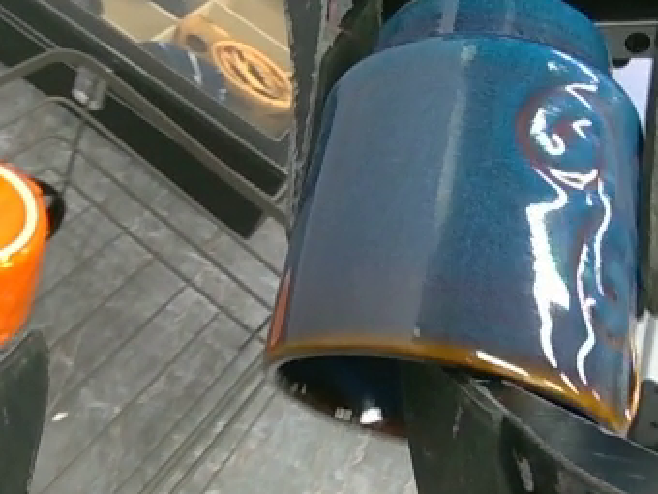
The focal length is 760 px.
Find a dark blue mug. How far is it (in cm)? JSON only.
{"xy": [463, 233], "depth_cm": 12.1}
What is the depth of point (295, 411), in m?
0.530
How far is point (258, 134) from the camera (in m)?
0.571
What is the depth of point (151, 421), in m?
0.488
